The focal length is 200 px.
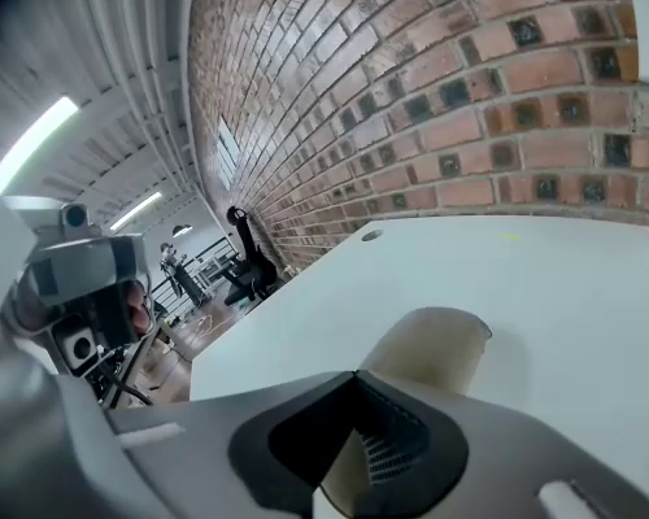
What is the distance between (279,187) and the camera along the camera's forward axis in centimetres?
98.2

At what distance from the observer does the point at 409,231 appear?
15.59 inches

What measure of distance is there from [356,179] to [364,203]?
72mm

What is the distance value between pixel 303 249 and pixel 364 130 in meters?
0.91

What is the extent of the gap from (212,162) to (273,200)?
1458 millimetres

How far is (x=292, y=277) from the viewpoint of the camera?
6.354 ft

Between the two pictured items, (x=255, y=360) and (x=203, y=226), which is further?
(x=203, y=226)

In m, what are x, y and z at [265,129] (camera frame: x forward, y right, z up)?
(0.758, -0.259, 0.546)

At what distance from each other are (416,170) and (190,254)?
4135 mm

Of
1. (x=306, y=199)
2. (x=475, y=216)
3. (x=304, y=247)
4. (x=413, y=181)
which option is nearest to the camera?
(x=475, y=216)

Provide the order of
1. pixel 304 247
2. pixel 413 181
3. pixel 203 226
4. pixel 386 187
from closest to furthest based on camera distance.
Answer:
pixel 413 181 < pixel 386 187 < pixel 304 247 < pixel 203 226

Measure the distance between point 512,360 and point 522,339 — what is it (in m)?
0.02

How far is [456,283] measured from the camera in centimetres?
21.1

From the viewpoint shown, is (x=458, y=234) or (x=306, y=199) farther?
(x=306, y=199)

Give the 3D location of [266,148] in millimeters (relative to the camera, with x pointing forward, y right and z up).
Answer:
(848, -272, 504)

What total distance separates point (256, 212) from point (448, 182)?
5.140ft

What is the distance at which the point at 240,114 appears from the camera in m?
0.85

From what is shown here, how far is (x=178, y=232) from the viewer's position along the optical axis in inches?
132.02

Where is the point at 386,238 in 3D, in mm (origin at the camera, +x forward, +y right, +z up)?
(425, 136, 49)

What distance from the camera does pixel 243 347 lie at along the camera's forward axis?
33.6 cm

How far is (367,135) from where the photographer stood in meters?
0.42

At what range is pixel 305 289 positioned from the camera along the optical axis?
0.40m
